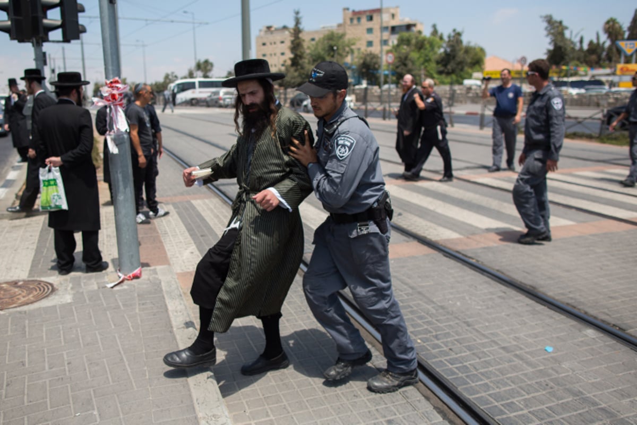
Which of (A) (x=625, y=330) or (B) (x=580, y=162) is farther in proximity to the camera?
(B) (x=580, y=162)

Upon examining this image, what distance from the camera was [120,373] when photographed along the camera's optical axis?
11.5 ft

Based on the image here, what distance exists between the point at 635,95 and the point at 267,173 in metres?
9.17

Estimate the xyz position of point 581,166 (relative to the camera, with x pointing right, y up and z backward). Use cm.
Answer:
(578, 101, -1242)

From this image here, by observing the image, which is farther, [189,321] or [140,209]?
[140,209]

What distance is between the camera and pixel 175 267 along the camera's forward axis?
5.70 meters

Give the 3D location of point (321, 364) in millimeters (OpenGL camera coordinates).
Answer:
(19, -1010, -3768)

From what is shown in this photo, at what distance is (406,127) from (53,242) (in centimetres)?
620

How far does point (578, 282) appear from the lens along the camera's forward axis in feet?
17.4

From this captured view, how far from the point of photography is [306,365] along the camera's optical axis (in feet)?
12.3

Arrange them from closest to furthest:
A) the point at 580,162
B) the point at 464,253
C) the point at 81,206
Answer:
the point at 81,206, the point at 464,253, the point at 580,162

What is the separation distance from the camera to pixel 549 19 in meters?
53.9

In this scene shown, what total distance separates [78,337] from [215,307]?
135cm

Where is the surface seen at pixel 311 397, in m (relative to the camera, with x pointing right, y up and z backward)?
(-0.04, -1.10, -3.37)

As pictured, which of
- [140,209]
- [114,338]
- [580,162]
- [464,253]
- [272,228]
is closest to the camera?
[272,228]

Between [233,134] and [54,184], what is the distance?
1494cm

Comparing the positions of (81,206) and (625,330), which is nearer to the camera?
(625,330)

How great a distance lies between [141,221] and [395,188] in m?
4.36

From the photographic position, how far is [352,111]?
330 centimetres

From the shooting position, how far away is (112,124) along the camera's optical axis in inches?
197

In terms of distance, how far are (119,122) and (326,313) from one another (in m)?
2.83

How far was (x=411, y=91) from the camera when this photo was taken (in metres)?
10.1

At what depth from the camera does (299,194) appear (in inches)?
127
